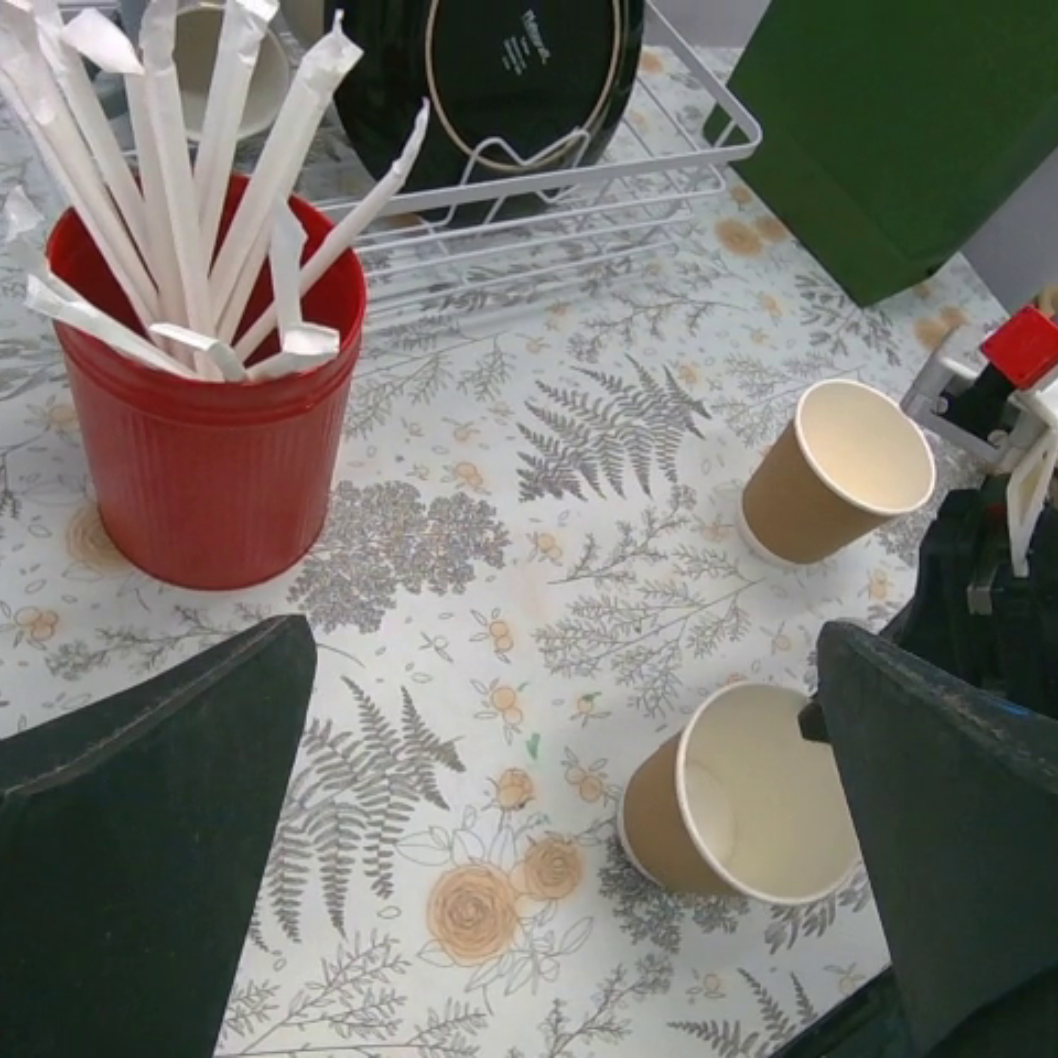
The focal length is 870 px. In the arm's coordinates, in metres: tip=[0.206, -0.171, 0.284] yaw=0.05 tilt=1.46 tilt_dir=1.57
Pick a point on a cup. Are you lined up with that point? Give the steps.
Cup: pixel (821, 457)
Going straight down, the gripper lands at: (341, 900)
Offset right in the image ≈ 0.226 m
Offset up in the image ≈ 0.243 m
Image right, in the arm's axes = (cos(yaw), sin(yaw)) = (cos(0.05), sin(0.05)) = (0.999, 0.050)
Image up, in the arm's axes = (-sin(yaw), cos(yaw)) = (-0.050, 0.999)
Move = offset right × image right + offset up × image up = 0.226 × (0.999, 0.050) + 0.243 × (-0.050, 0.999) = (0.214, 0.254) m
New position = tip + move = (0.206, -0.171) + (0.214, 0.254) = (0.420, 0.083) m
Length of the move = √(0.214² + 0.254²) = 0.332 m
Lined up (within 0.02 m)? 0.332 ≥ 0.02, so no
